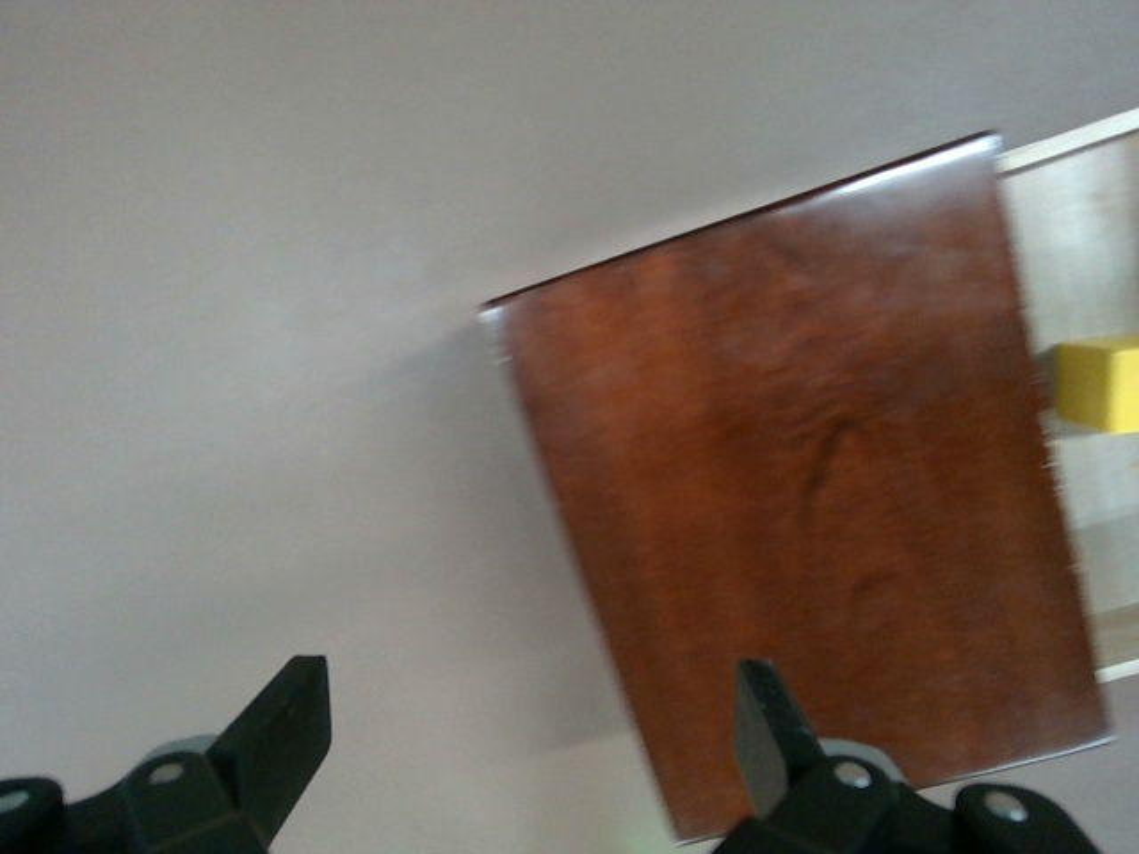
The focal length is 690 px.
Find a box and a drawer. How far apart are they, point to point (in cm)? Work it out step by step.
Box: pixel (801, 481), depth ≈ 36.1 cm
Drawer: pixel (1077, 232), depth ≈ 52.6 cm
Gap across the image ≈ 32.3 cm
Depth gap = 52.6 - 36.1 = 16.5 cm
Straight-line distance = √(gap across the image² + depth gap²) = √(32.3² + 16.5²) = 36.3 cm
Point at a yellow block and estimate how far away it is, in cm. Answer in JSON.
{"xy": [1095, 383], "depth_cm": 51.2}
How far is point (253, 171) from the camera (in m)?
0.55
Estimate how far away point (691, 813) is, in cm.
41.3
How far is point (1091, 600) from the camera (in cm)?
58.8
